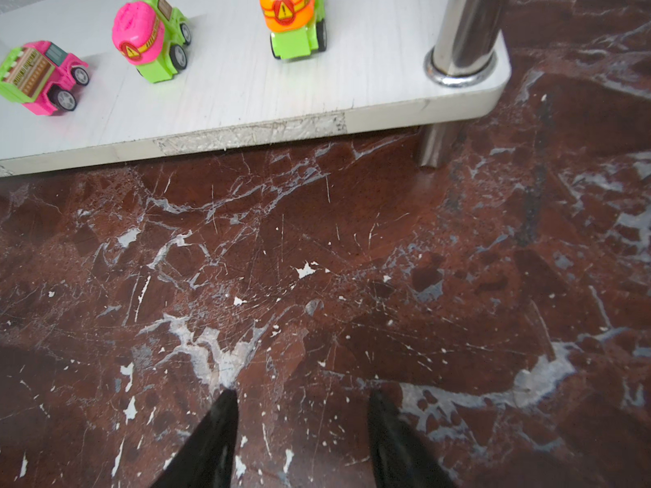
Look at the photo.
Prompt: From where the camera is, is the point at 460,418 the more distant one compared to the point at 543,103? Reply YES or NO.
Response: NO

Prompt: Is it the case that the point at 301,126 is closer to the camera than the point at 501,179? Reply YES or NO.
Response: YES

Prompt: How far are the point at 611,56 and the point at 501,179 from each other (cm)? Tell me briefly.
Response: roughly 11.5 centimetres

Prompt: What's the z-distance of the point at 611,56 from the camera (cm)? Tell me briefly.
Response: Looks like 20.6 centimetres.

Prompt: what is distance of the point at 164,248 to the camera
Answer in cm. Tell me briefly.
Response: Estimated at 20.7 centimetres.

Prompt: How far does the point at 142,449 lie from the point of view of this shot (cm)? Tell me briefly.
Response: Depth: 15.8 centimetres.

